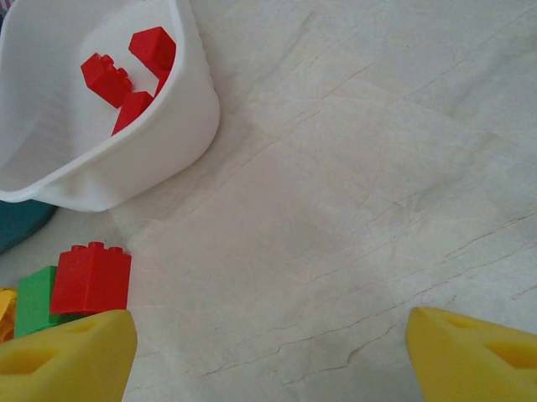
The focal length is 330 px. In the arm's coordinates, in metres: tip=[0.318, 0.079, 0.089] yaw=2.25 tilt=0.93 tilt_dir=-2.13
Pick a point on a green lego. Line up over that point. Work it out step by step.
Green lego: pixel (32, 301)
Spot straight below the gripper: (335, 332)
Offset right in the image ≈ -0.187 m
Offset up in the image ≈ 0.020 m
Image right, in the arm's axes = (cos(yaw), sin(yaw)) = (cos(2.25), sin(2.25)) = (-0.628, 0.778)
Image up, in the arm's axes = (-sin(yaw), cos(yaw)) = (-0.778, -0.628)
Move = offset right × image right + offset up × image up = -0.187 × (-0.628, 0.778) + 0.020 × (-0.778, -0.628) = (0.102, -0.158) m
Target = tip + move = (0.318, 0.079) + (0.102, -0.158) = (0.420, -0.079) m
Length of the move = √(0.102² + (-0.158)²) = 0.188 m
Already lined up (within 0.02 m)? 0.188 ≥ 0.02, so no
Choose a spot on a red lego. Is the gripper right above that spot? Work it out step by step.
Red lego: pixel (91, 276)
Spot straight below the gripper: (335, 332)
Offset right in the image ≈ -0.138 m
Offset up in the image ≈ 0.032 m
Image right, in the arm's axes = (cos(yaw), sin(yaw)) = (cos(2.25), sin(2.25)) = (-0.628, 0.778)
Image up, in the arm's axes = (-sin(yaw), cos(yaw)) = (-0.778, -0.628)
Move = offset right × image right + offset up × image up = -0.138 × (-0.628, 0.778) + 0.032 × (-0.778, -0.628) = (0.062, -0.127) m
Target = tip + move = (0.318, 0.079) + (0.062, -0.127) = (0.380, -0.048) m
Length of the move = √(0.062² + (-0.127)²) = 0.141 m
Lined up (within 0.02 m)? 0.141 ≥ 0.02, so no
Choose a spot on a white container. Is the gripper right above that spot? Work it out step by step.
White container: pixel (159, 142)
Spot straight below the gripper: (335, 332)
Offset right in the image ≈ -0.083 m
Offset up in the image ≈ 0.103 m
Image right, in the arm's axes = (cos(yaw), sin(yaw)) = (cos(2.25), sin(2.25)) = (-0.628, 0.778)
Image up, in the arm's axes = (-sin(yaw), cos(yaw)) = (-0.778, -0.628)
Move = offset right × image right + offset up × image up = -0.083 × (-0.628, 0.778) + 0.103 × (-0.778, -0.628) = (-0.028, -0.129) m
Target = tip + move = (0.318, 0.079) + (-0.028, -0.129) = (0.290, -0.050) m
Length of the move = √((-0.028)² + (-0.129)²) = 0.132 m
Lined up (within 0.02 m)? 0.132 ≥ 0.02, so no
